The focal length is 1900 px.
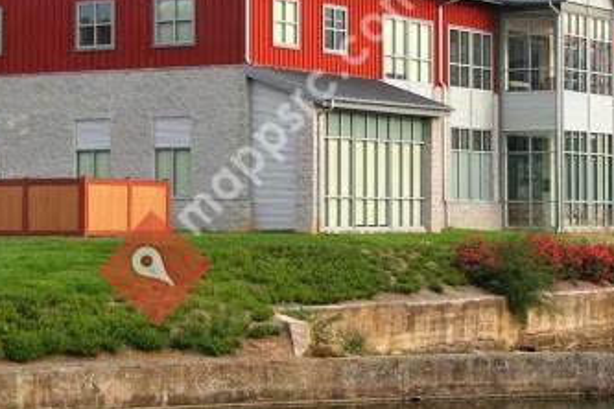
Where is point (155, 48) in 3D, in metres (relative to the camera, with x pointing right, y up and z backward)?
(-3.88, 3.99, -48.62)

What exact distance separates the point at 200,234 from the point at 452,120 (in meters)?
13.9

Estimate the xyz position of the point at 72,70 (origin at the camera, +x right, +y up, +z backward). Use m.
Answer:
(-6.16, 3.52, -49.86)

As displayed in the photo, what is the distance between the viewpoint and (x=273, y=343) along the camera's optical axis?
34827 millimetres

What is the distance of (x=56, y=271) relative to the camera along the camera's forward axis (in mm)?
36296

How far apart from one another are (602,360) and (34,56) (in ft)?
72.4

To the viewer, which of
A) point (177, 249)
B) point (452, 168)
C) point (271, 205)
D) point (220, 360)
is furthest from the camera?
point (452, 168)

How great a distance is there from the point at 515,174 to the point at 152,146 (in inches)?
570

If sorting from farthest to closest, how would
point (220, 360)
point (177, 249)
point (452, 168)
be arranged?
point (452, 168) → point (177, 249) → point (220, 360)

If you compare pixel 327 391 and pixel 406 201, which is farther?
pixel 406 201

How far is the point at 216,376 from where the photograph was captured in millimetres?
31047

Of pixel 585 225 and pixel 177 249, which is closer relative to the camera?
pixel 177 249

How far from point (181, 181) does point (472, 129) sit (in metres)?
12.3

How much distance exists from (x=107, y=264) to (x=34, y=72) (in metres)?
14.4

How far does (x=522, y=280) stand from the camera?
140ft

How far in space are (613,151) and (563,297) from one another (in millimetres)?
16953

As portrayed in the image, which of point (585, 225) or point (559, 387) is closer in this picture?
point (559, 387)

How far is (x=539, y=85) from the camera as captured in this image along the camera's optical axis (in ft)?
192

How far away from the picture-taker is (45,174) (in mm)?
49921

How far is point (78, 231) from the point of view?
42.1 meters

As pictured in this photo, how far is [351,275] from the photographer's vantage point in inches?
1602

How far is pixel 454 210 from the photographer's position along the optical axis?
5529 cm

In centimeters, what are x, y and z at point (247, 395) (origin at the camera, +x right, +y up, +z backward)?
(-97, -312, -3124)
